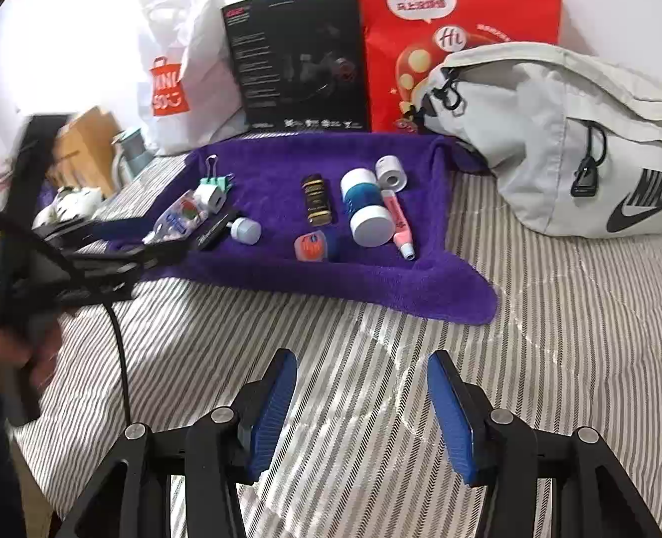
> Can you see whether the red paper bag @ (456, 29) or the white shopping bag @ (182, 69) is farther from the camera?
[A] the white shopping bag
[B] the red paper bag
[A] the white shopping bag
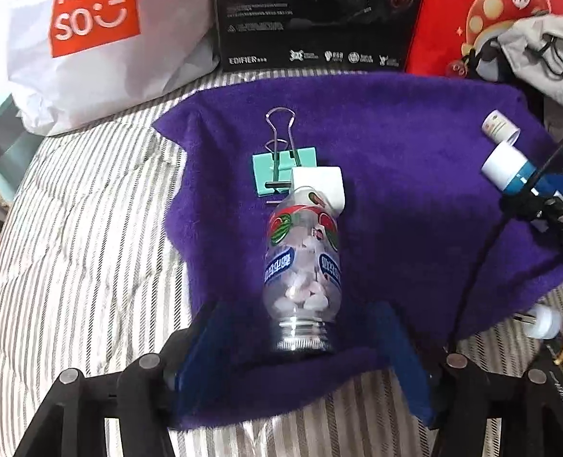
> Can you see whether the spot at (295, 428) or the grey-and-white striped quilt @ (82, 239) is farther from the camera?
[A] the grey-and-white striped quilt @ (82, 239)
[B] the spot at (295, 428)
[A] the grey-and-white striped quilt @ (82, 239)
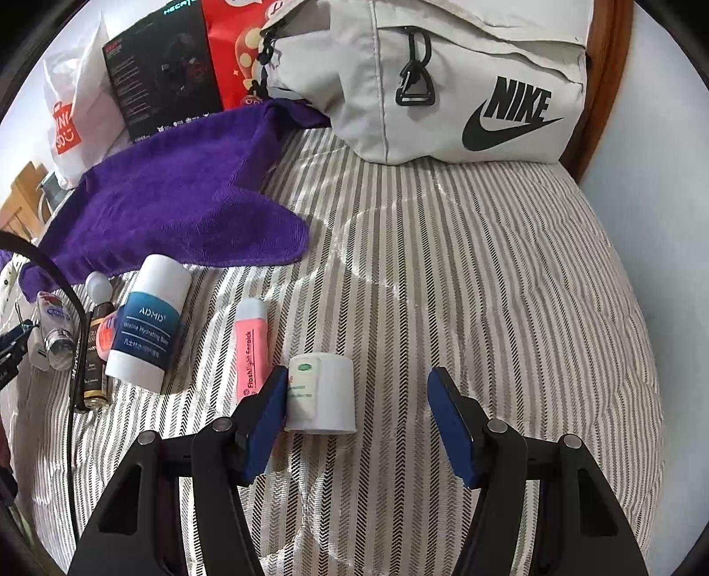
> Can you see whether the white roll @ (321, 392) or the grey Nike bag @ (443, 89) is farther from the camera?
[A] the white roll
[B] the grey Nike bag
[B] the grey Nike bag
